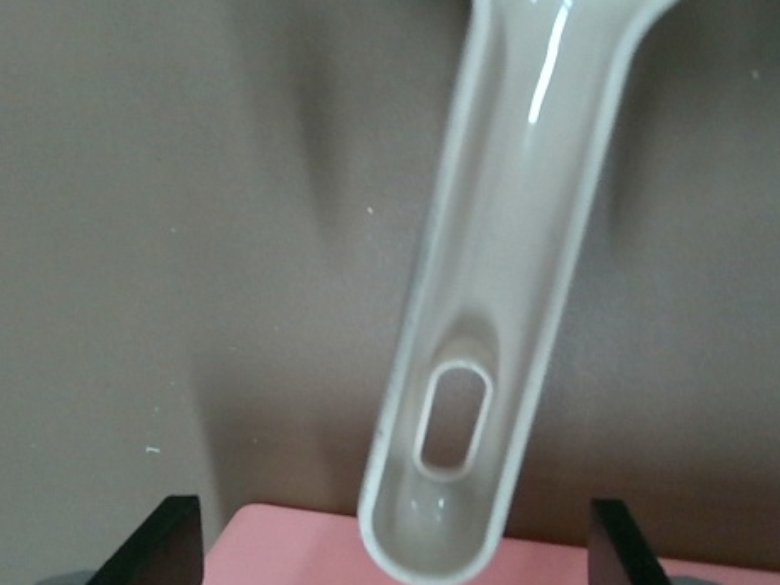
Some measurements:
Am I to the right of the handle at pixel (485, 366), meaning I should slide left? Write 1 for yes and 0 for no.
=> 0
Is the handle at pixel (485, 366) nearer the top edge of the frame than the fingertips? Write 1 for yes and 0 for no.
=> 1
